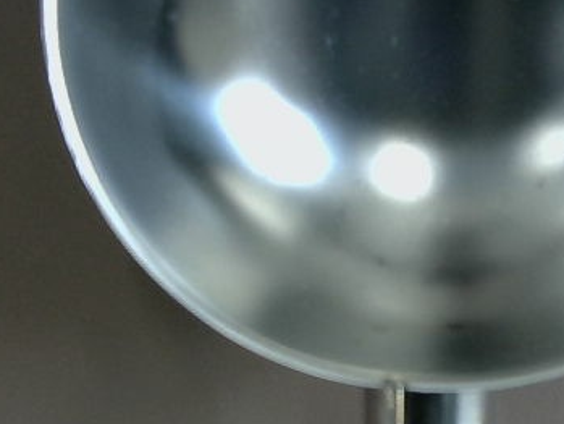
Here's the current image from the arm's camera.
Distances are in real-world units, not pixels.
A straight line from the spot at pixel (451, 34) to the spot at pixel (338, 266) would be 4.5 cm long.
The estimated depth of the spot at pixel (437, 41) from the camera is 12.9 cm.
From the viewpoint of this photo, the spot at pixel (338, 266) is 12.2 cm away.
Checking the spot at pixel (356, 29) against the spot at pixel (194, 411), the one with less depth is the spot at pixel (356, 29).
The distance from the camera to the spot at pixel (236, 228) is 12.2 cm.
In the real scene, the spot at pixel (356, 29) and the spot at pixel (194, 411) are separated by 8.3 cm, point to point.
